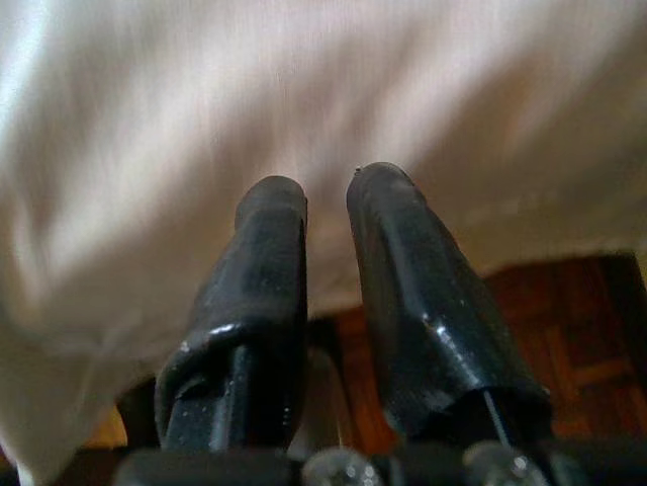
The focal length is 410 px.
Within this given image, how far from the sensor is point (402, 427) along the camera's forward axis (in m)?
0.065

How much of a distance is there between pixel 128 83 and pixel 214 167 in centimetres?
3.1

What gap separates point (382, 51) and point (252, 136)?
0.041 m

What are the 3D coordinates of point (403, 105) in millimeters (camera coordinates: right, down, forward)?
(22, -36, 108)

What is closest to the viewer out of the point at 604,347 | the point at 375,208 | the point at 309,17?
the point at 375,208

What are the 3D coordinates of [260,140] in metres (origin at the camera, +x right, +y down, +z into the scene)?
(-0.017, -0.027, 0.109)

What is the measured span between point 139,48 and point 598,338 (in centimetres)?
104.1

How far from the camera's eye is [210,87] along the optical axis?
0.104m

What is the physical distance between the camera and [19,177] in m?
0.112

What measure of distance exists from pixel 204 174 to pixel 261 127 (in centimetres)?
2.1

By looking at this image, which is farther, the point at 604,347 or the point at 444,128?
the point at 604,347

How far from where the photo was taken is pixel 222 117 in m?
0.106

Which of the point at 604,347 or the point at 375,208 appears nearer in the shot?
the point at 375,208

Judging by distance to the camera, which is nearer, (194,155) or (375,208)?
(375,208)

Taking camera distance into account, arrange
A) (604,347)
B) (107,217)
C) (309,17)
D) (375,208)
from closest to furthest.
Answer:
1. (375,208)
2. (309,17)
3. (107,217)
4. (604,347)

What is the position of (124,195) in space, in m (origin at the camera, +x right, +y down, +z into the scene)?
(-0.058, -0.013, 0.117)

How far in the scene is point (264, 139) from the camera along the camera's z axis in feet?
0.358

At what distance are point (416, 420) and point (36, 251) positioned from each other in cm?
12.8

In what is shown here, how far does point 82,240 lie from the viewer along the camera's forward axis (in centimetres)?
12.6

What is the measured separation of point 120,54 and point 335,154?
0.061m

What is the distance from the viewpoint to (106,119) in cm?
10.9

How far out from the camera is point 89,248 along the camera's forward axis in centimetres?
12.7

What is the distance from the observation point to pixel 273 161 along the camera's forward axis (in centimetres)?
11.2
